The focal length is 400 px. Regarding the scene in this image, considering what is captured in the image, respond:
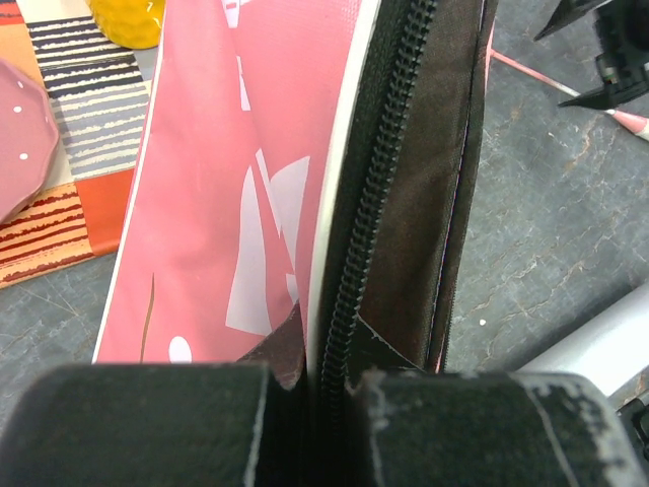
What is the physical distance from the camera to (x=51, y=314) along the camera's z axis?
0.346 m

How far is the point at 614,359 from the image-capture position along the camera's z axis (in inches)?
15.21

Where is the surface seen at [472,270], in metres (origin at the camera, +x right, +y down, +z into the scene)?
(0.159, 0.029, 0.447)

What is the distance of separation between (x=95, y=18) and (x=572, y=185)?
23.37 inches

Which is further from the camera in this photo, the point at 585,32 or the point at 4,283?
the point at 585,32

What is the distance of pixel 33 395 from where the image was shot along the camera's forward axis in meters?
0.034

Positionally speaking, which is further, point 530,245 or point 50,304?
point 530,245

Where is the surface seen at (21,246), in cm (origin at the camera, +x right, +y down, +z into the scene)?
(-27.5, 0.1, 35.0)

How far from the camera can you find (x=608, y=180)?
0.533m

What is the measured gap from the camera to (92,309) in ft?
1.160

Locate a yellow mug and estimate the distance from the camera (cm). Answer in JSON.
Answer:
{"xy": [127, 21], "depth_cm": 39.6}

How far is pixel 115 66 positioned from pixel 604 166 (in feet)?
2.048

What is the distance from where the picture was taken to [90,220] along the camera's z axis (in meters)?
0.370

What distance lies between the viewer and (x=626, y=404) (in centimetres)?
43.9

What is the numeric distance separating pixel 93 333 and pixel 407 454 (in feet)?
1.276

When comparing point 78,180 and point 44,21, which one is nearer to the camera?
point 78,180

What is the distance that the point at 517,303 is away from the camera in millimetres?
447

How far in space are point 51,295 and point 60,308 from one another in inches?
0.58
